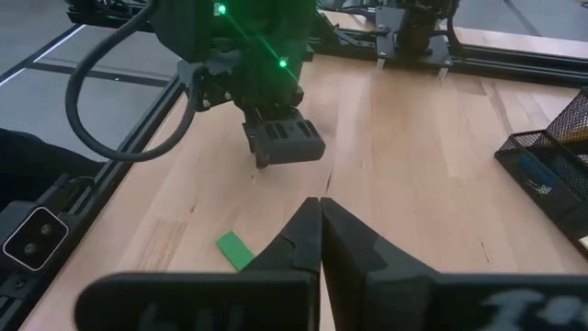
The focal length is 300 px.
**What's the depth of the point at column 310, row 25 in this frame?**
The point at column 310, row 25 sits about 24.9 cm away.

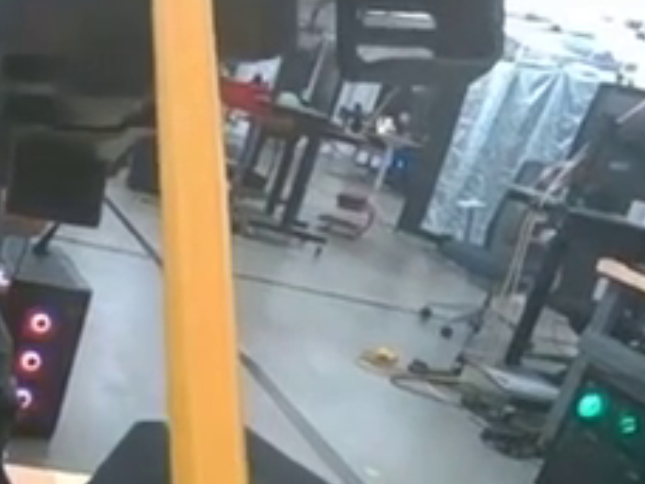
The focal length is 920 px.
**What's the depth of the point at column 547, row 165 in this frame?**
The point at column 547, row 165 sits about 531.5 cm away.

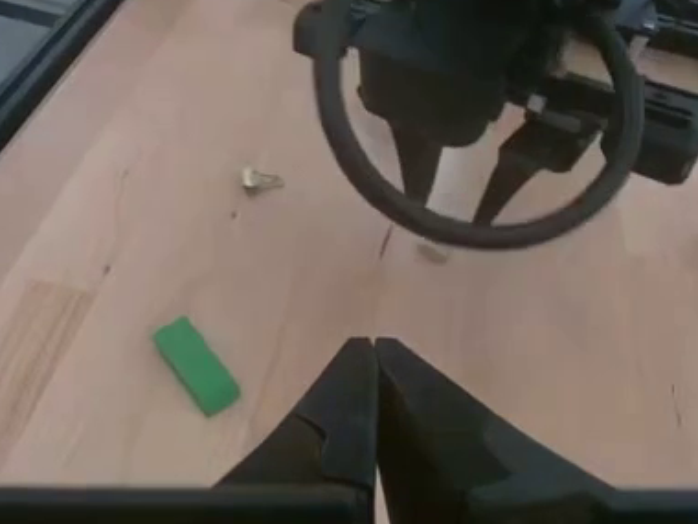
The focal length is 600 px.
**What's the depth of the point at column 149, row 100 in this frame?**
The point at column 149, row 100 sits about 38.5 cm away.

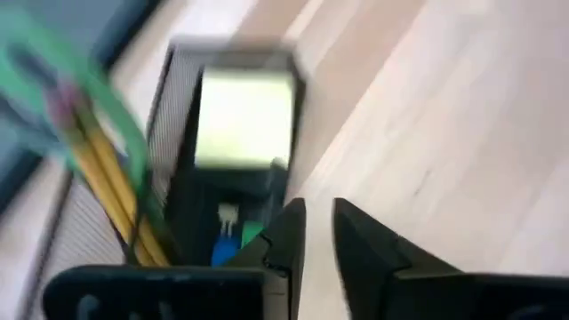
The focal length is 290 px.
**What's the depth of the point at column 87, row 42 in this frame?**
The point at column 87, row 42 sits about 28.7 cm away.

